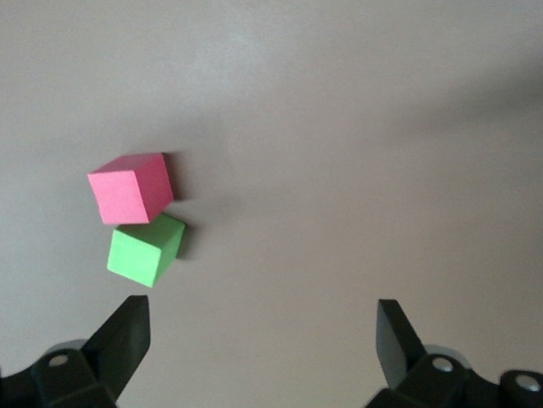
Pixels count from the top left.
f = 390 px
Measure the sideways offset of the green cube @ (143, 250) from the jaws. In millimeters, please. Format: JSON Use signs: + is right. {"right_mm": -152}
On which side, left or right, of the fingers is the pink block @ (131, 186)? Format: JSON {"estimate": "left"}
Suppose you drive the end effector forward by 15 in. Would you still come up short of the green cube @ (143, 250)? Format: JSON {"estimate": false}
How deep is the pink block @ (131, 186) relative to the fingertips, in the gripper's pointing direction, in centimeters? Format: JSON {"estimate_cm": 24.2}
